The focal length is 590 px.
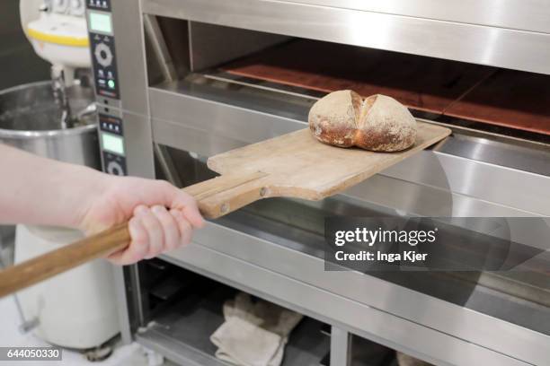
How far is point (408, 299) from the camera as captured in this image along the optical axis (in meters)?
0.94

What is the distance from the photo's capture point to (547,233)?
816 millimetres

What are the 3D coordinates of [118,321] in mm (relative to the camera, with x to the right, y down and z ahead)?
(-400, 355, 1503)

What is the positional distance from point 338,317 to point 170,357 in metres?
0.50

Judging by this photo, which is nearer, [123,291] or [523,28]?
[523,28]

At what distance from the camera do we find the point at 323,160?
2.62 feet

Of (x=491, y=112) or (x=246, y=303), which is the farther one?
(x=246, y=303)

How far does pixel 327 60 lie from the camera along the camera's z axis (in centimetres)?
120

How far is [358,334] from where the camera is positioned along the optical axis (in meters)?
1.04

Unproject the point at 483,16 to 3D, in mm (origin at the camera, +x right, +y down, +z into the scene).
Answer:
(266, -213, 751)

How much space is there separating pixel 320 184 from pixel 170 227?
0.20 m

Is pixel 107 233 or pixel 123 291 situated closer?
pixel 107 233

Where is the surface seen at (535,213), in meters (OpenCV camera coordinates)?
(0.35, 0.04, 0.79)

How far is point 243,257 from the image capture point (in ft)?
3.67

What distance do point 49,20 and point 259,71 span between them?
24.1 inches

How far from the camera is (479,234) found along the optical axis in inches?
34.6

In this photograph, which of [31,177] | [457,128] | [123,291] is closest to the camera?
[31,177]

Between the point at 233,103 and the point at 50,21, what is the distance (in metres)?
0.67

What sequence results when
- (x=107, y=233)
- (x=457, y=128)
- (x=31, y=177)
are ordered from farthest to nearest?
(x=457, y=128) → (x=31, y=177) → (x=107, y=233)

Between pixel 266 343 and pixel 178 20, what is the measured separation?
708 mm

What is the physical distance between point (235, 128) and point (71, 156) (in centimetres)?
48

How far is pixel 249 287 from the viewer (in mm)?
1146

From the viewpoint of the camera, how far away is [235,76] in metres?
1.13
